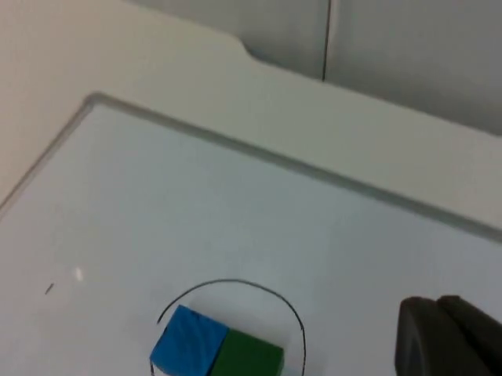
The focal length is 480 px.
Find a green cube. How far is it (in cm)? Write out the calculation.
Location: (245, 356)
Edge pixels: (220, 352), (283, 352)
Span in the image = 283 - 220 = 63 px
True span ≈ 5.2 cm
Distance from the camera = focal length × true span / span in the image = 480 × 5.2 / 63 = 39.6 cm
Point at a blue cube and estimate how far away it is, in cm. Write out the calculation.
Location: (185, 352)
Edge pixels: (162, 333), (215, 359)
Span in the image = √((215 - 162)² + (359 - 333)²) = 59 px
True span ≈ 5.1 cm
Distance from the camera = focal length × true span / span in the image = 480 × 5.1 / 59 = 41.5 cm
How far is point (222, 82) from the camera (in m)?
0.621
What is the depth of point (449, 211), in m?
0.502
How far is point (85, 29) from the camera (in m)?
0.697
